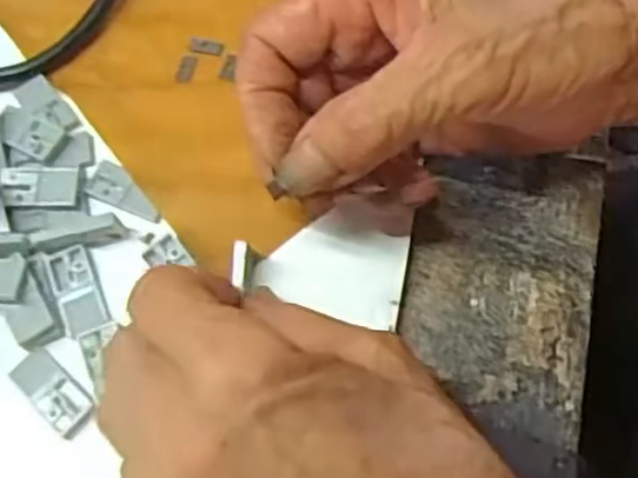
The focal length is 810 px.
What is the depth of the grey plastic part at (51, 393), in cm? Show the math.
Opposite edges: (21, 361), (84, 424)
Real size ~ 2.7 cm
Size in pixels = sqrt((84 - 21)**2 + (424 - 361)**2) = 89 px
Depth = focal length * real size / size in pixels = 810 * 2.7 / 89 = 24.6 cm
